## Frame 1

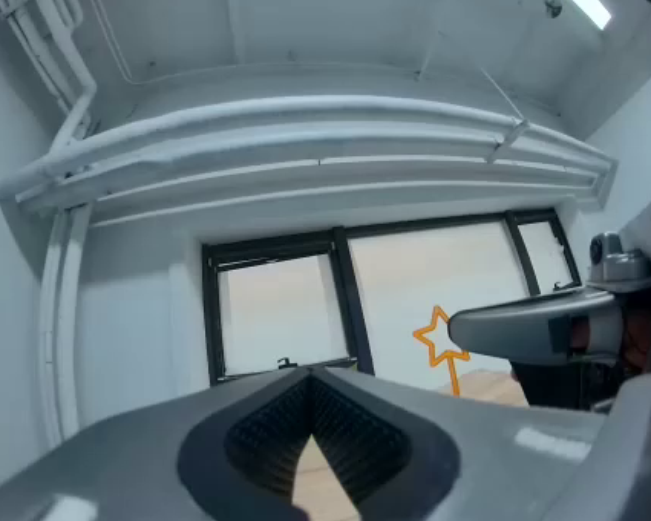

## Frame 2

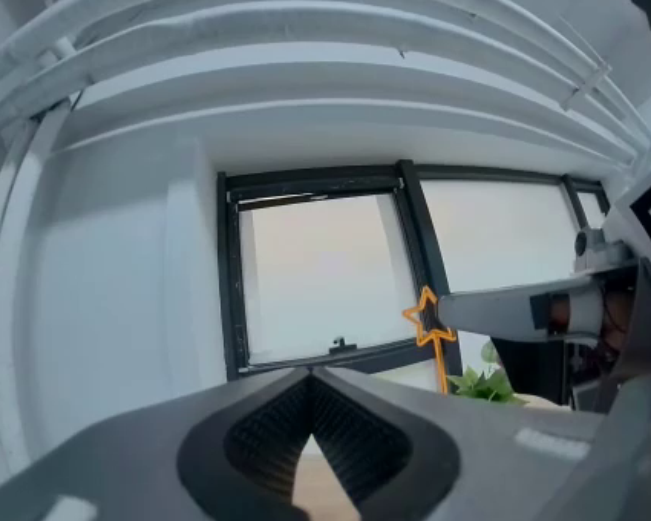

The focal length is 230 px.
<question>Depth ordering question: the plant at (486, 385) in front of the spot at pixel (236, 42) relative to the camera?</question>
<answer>yes</answer>
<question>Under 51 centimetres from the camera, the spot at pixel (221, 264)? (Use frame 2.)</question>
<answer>no</answer>
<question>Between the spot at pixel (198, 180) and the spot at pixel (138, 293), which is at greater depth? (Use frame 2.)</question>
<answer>The spot at pixel (198, 180).</answer>
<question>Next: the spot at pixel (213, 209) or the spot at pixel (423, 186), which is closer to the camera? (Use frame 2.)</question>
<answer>The spot at pixel (213, 209) sits closer.</answer>
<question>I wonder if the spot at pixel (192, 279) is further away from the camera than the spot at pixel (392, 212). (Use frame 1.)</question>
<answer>no</answer>
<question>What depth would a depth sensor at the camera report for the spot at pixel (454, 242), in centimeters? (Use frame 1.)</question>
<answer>Close to 167.9 centimetres.</answer>
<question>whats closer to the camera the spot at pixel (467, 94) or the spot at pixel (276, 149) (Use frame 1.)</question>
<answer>The spot at pixel (276, 149) is closer to the camera.</answer>
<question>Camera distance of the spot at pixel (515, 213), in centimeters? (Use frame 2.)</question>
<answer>Roughly 119.3 centimetres.</answer>
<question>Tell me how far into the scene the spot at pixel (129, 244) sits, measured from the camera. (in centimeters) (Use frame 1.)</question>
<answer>Roughly 105.5 centimetres.</answer>
